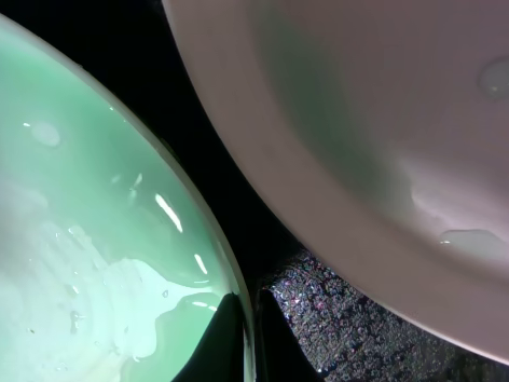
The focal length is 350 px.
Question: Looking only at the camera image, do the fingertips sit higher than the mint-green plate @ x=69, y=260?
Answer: No.

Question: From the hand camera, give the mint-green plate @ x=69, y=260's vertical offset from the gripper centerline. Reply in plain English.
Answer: The mint-green plate is 0.7 centimeters up.

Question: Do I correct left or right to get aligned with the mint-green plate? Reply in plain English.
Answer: Left, judging by the image.

